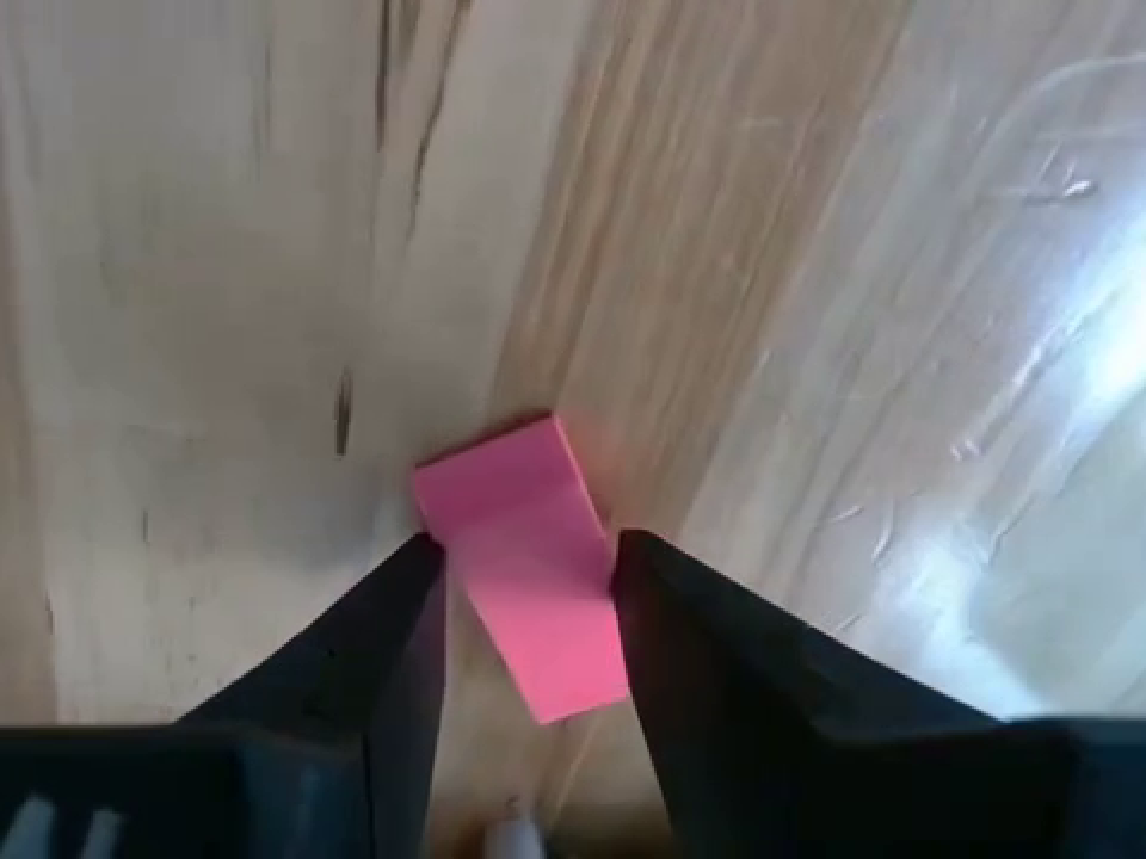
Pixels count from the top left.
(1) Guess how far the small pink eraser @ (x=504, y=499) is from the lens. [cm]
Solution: The small pink eraser @ (x=504, y=499) sits about 10.0 centimeters away.
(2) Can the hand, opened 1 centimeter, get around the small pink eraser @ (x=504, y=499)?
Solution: No
